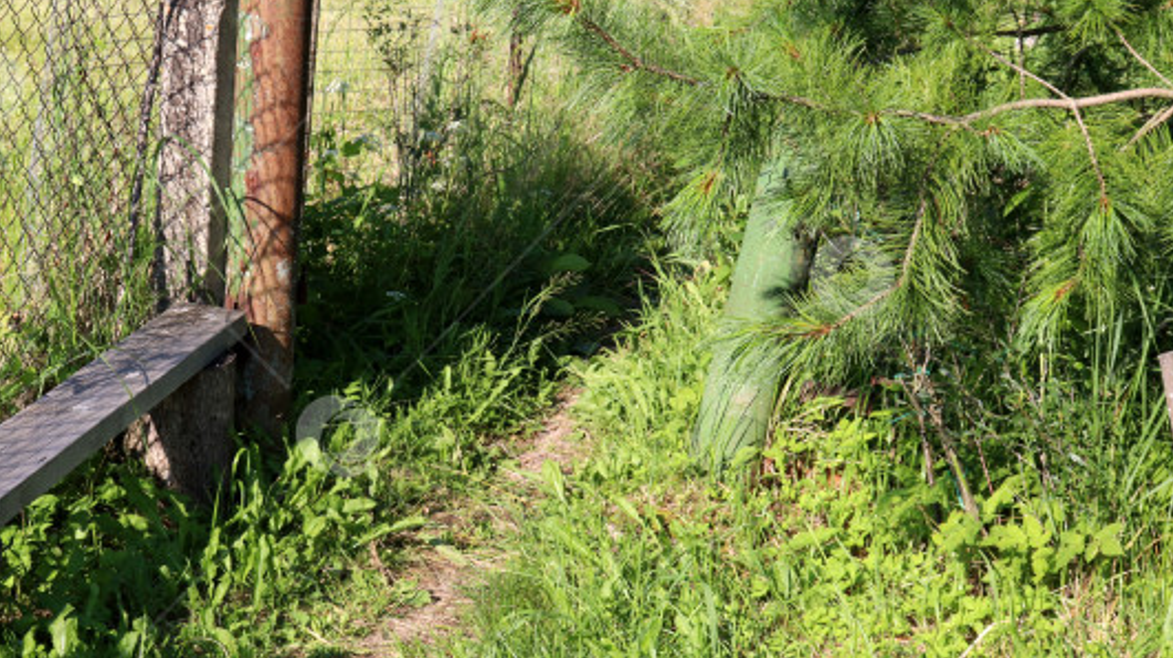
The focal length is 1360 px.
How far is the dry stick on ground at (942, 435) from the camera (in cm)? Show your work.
Edge pixels: (912, 378), (979, 517)
True size ~ 33.4 cm
Size in the image = sqrt((979 - 912)**2 + (517 - 378)**2) = 154 px
Distance from the camera = focal length * true size / size in the image = 1360 * 33.4 / 154 = 295.0 cm
